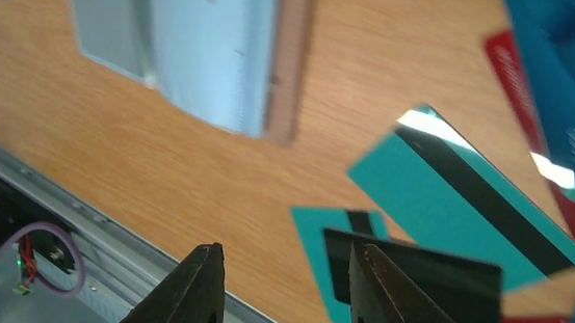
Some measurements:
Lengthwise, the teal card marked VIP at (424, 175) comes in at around 84 millimetres.
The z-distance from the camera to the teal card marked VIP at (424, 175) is 171 millimetres.
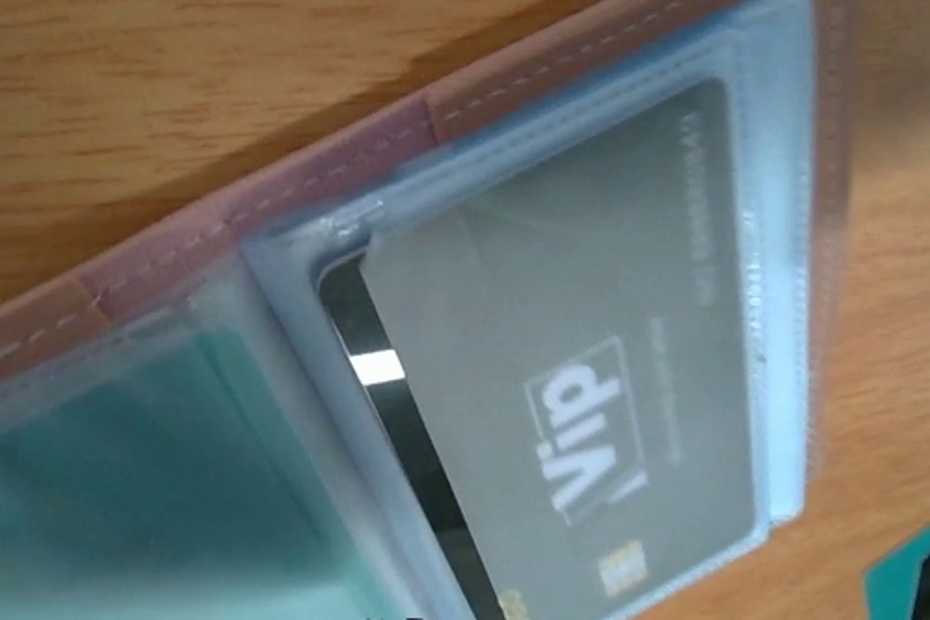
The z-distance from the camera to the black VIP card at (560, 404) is 101 millimetres.
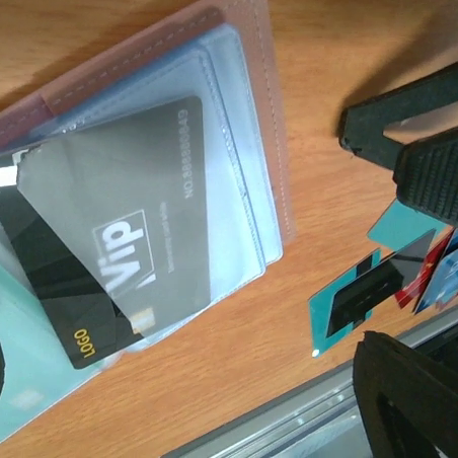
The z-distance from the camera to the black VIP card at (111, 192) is 100 millimetres.
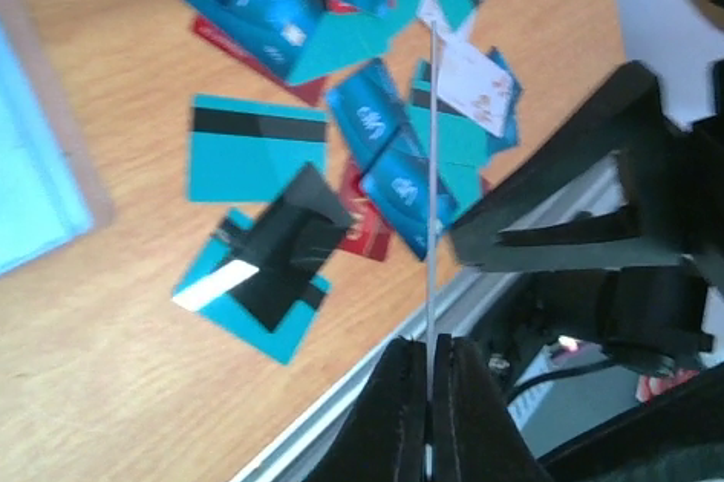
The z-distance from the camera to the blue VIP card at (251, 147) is 318 millimetres.
